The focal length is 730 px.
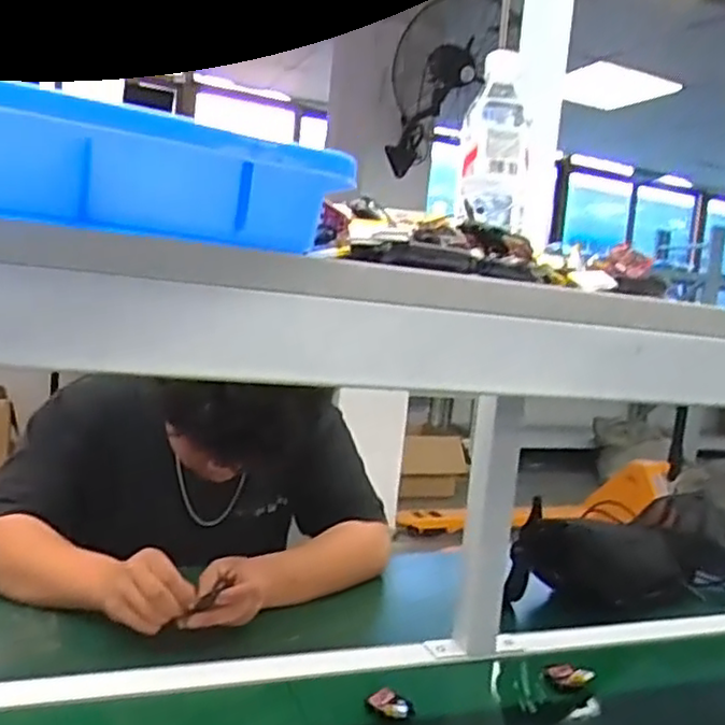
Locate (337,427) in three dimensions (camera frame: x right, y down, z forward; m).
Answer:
(-0.037, 0.095, 1.077)

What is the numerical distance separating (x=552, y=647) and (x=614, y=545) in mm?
203

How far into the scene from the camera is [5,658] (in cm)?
73.7

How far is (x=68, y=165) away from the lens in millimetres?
268

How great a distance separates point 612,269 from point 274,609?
64.0cm

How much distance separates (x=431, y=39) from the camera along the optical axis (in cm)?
241.8

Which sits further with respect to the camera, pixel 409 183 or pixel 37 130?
pixel 409 183

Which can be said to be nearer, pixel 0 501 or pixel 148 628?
pixel 148 628

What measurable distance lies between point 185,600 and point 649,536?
2.104ft

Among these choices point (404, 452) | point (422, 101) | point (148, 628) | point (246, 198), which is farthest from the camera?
point (404, 452)

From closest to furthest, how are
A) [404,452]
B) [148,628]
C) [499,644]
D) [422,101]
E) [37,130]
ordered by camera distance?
[37,130], [148,628], [499,644], [422,101], [404,452]

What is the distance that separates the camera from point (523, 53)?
0.81m

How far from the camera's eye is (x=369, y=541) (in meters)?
1.00

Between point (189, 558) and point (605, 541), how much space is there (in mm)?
570

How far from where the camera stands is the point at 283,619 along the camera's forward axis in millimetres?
891

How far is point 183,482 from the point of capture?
98.7cm

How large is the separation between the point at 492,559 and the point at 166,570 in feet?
1.19

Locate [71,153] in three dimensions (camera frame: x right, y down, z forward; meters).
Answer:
(-0.106, -0.076, 0.268)

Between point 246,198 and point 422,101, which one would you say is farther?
point 422,101

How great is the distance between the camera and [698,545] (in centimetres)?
107.8

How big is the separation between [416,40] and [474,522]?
1.99 metres

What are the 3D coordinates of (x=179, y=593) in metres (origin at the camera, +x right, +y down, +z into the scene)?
(-0.192, 0.241, 0.767)

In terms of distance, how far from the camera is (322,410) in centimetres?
80.0
